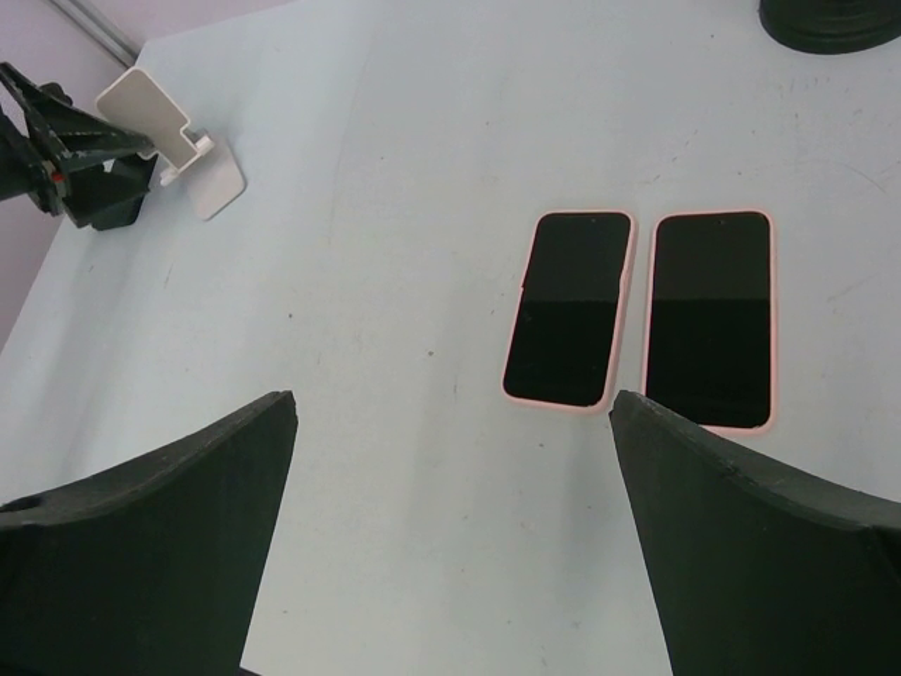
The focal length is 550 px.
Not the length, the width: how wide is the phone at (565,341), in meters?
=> roughly 0.074 m
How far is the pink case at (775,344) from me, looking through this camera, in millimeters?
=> roughly 325 mm
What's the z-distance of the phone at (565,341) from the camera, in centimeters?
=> roughly 37.7 cm
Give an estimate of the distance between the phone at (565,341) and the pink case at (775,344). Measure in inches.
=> roughly 5.0 in
